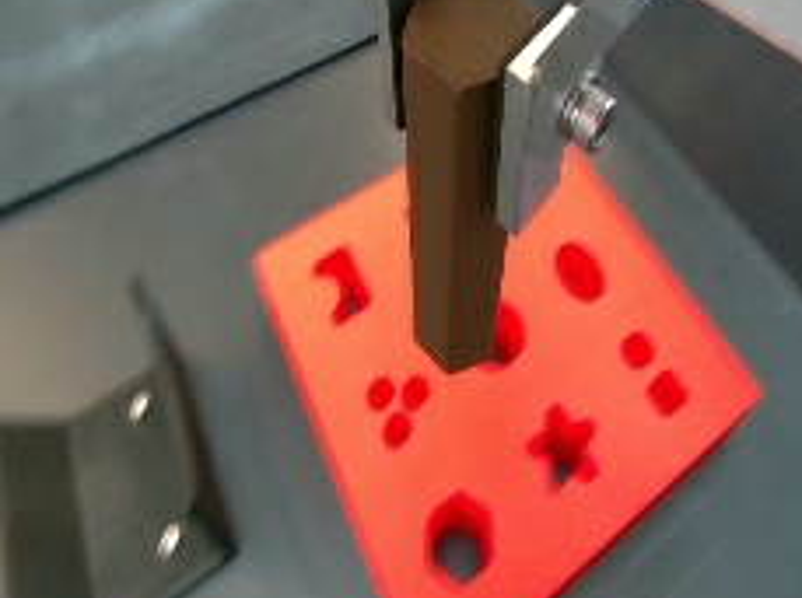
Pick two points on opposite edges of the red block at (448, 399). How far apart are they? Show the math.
Physical span ~ 23.0 cm
Opposite edges: (337, 485), (648, 246)
Span in pixels = sqrt((648 - 337)**2 + (485 - 246)**2) = 392 px
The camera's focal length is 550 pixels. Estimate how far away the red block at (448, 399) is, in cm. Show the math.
Depth = focal length * physical span / span in pixels = 550 * 23.0 / 392 = 32.3 cm
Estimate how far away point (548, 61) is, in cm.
11.2
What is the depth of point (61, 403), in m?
0.368
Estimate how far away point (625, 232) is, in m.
0.372
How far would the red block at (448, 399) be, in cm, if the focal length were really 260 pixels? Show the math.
Depth = focal length * physical span / span in pixels = 260 * 23.0 / 392 = 15.3 cm
